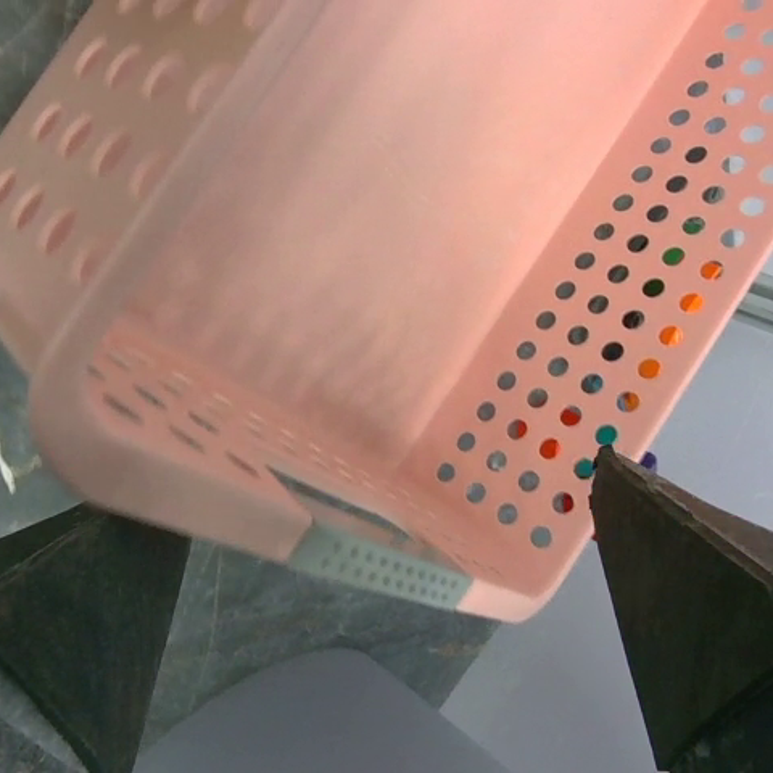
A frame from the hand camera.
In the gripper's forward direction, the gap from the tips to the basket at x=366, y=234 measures 3.8 in.
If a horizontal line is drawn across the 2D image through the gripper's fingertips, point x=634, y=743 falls below it.
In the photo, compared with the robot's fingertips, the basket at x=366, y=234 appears higher.
